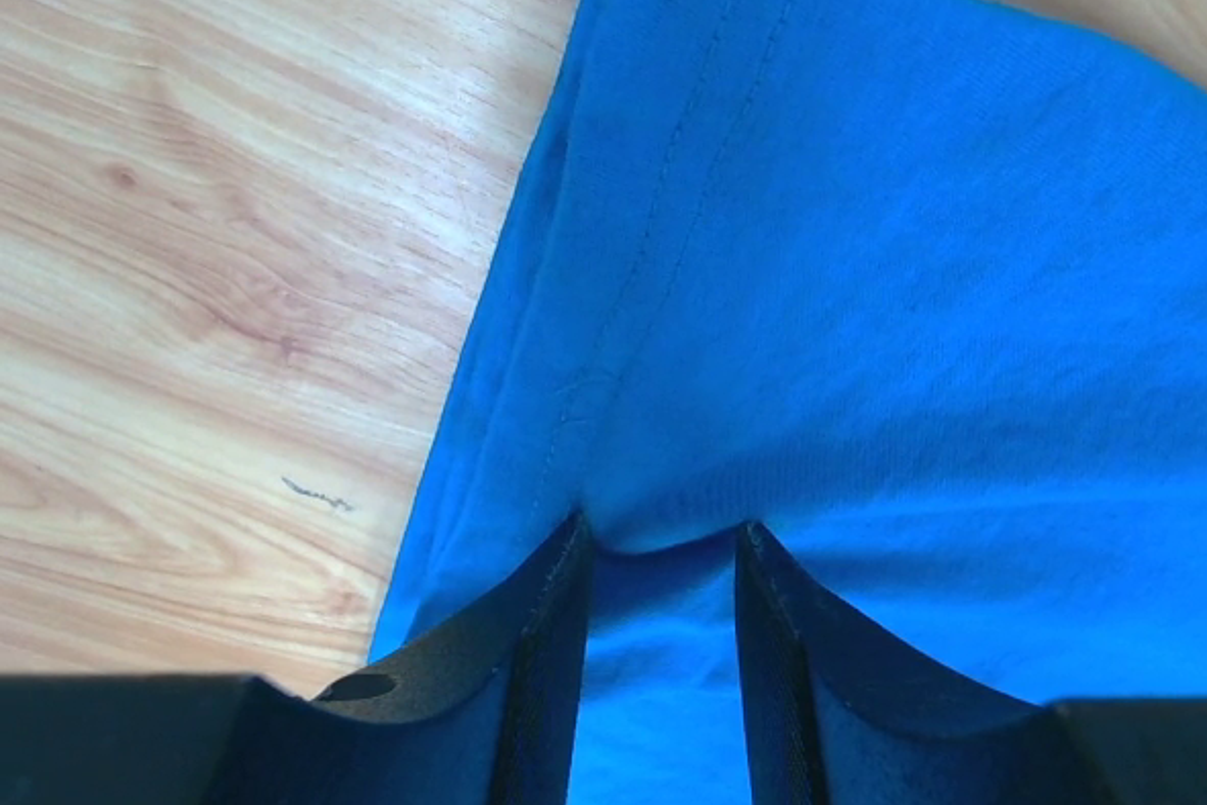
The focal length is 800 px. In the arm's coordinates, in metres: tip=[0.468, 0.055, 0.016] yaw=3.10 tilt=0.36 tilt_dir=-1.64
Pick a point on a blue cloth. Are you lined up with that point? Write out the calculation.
Blue cloth: pixel (940, 297)
Going straight down, the gripper lands at: (661, 534)
Error right in the image ≈ 0.045 m
Error up in the image ≈ 0.047 m
Image right, in the arm's axes = (cos(yaw), sin(yaw)) = (cos(3.10), sin(3.10)) = (-0.999, 0.042)
Image up, in the arm's axes = (-sin(yaw), cos(yaw)) = (-0.042, -0.999)
Move = error right × image right + error up × image up = 0.045 × (-0.999, 0.042) + 0.047 × (-0.042, -0.999) = (-0.047, -0.045) m
Target = tip + move = (0.468, 0.055) + (-0.047, -0.045) = (0.421, 0.010) m
Length of the move = √((-0.047)² + (-0.045)²) = 0.065 m
Lined up (within 0.02 m)? 0.065 ≥ 0.02, so no
